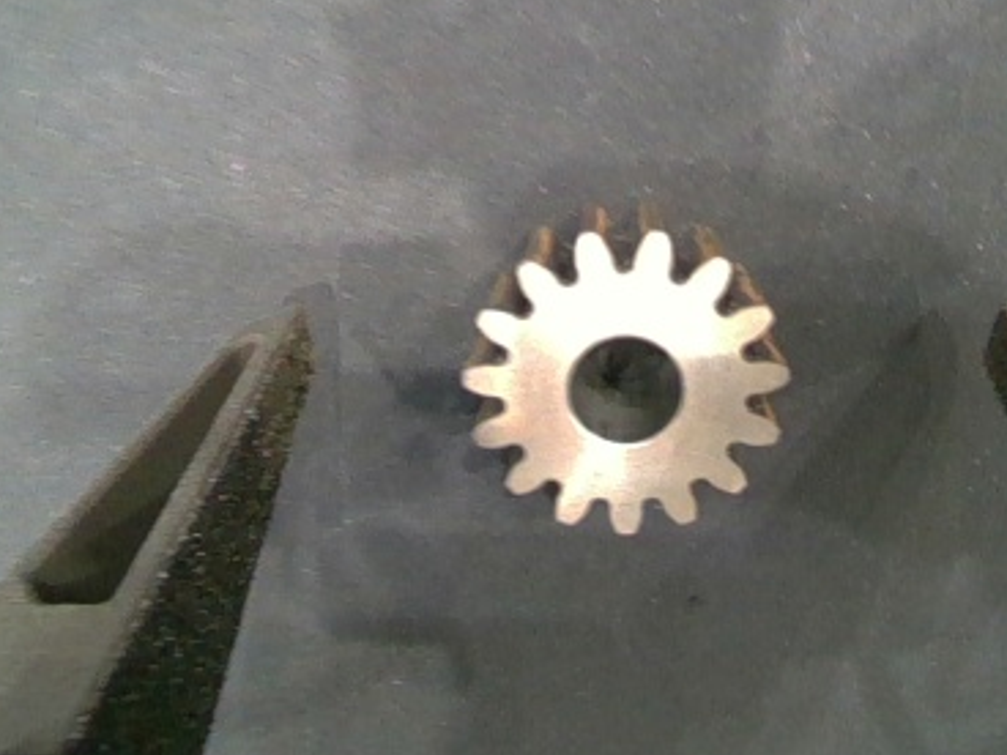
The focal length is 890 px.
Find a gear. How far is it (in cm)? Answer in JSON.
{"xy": [693, 356], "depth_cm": 11.4}
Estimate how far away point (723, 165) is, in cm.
12.9
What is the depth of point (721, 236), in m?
0.132
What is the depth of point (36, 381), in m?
0.145
